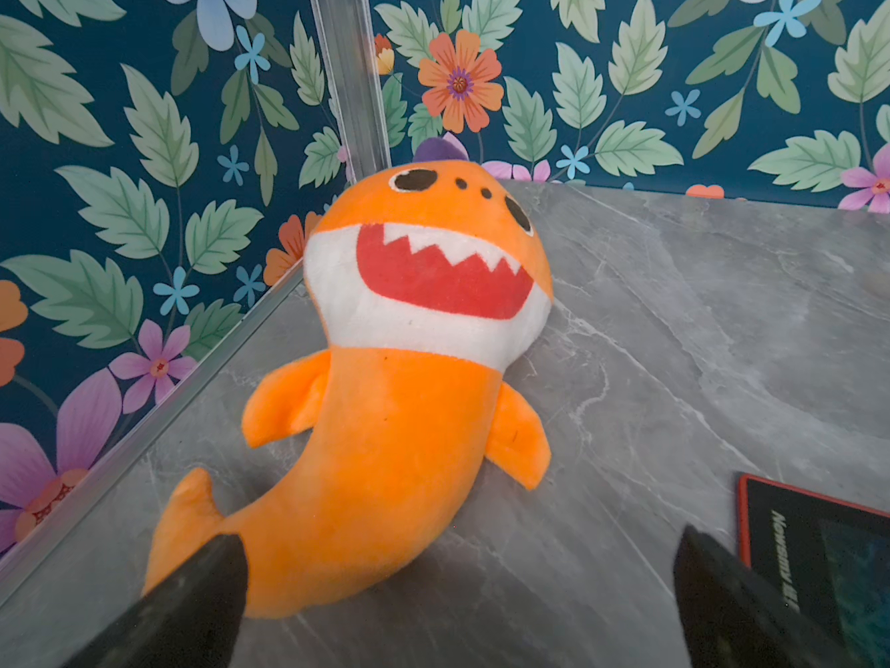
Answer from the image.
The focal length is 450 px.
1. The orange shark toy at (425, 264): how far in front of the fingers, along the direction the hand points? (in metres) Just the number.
0.110
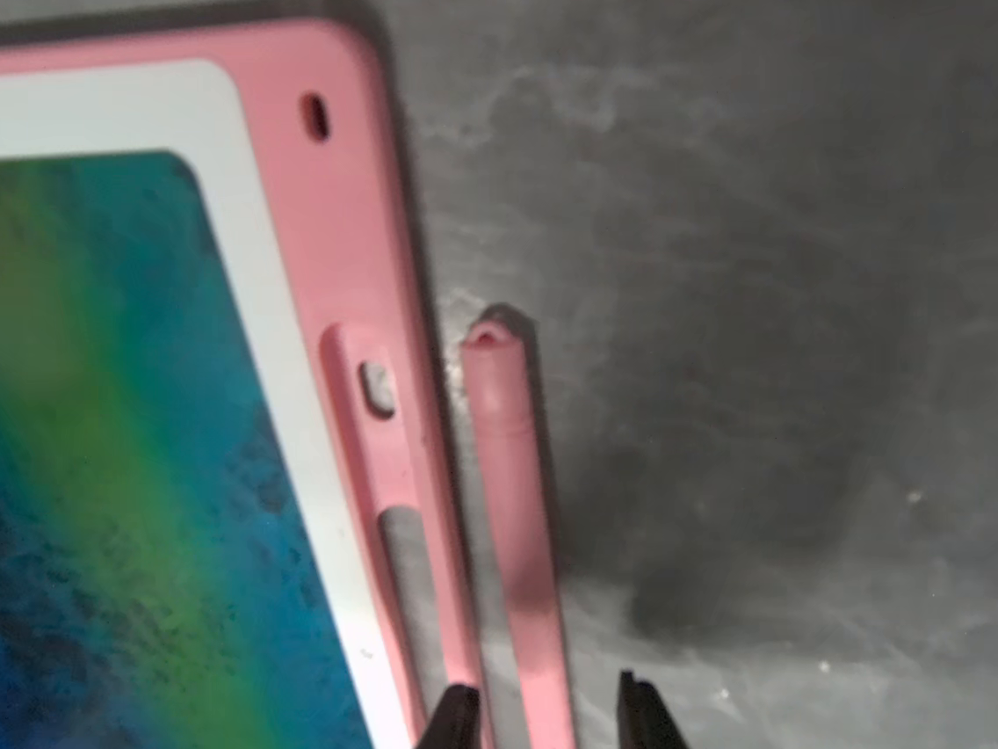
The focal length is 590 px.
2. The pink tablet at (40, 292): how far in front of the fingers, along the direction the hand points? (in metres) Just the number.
0.023
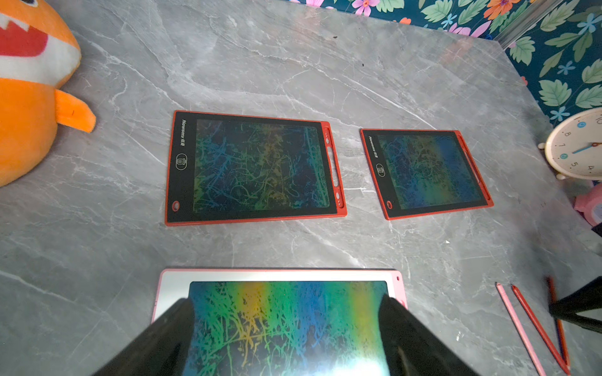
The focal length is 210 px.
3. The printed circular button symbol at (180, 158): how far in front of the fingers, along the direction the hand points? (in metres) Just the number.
0.182
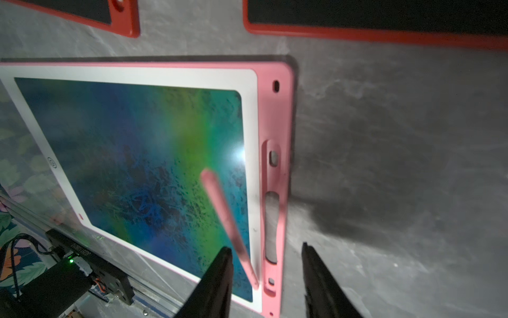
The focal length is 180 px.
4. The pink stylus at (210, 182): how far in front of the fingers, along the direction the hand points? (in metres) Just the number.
0.036
